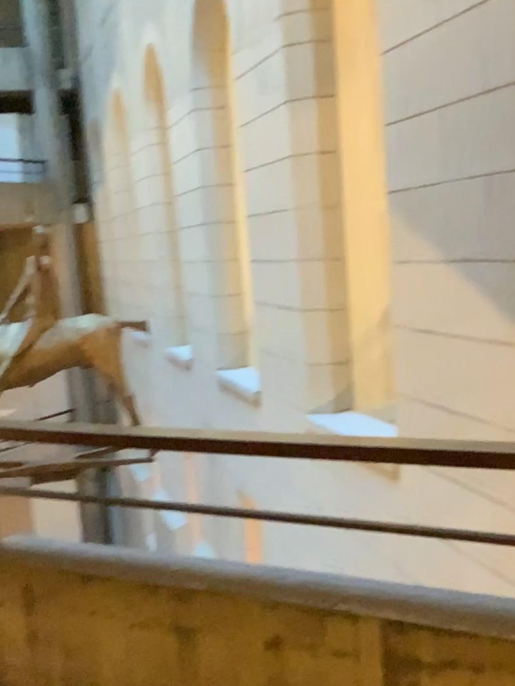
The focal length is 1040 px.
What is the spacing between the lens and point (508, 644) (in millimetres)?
2522

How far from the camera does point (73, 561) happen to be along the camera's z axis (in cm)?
336

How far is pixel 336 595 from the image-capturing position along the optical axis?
112 inches

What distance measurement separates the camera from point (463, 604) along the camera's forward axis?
2.65 meters

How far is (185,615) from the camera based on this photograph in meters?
3.10

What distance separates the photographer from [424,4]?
201 inches
